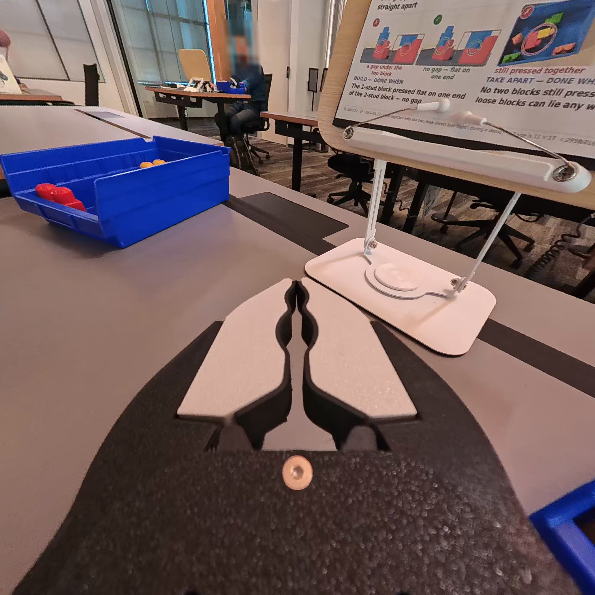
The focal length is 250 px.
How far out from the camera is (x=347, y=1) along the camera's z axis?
0.273m

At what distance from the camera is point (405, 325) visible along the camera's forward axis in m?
0.281

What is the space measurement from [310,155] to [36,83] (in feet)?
16.951

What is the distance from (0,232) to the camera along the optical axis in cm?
39.6

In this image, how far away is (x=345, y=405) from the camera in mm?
66

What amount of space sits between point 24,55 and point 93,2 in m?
1.700

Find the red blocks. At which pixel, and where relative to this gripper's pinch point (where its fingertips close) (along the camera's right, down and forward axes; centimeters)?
(59,195), offset (-37.0, -15.1, 24.4)

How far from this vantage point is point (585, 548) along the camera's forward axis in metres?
0.111

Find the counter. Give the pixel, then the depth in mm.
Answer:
(96, 322), 265 mm

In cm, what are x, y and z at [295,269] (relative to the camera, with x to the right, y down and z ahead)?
(-0.3, -4.1, 36.5)

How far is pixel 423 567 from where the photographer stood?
3.9cm

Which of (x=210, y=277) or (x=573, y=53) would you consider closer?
(x=573, y=53)

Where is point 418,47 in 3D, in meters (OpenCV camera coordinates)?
(0.114, -0.234, 0.234)

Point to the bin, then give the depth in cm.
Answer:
(154,206), 39.7 cm

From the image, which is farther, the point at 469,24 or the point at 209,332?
the point at 469,24

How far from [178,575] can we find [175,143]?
0.687 metres

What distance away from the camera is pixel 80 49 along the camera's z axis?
4707mm

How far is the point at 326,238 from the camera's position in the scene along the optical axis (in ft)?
1.464

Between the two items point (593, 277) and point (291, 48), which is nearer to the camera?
point (593, 277)

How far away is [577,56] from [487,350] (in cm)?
24.1
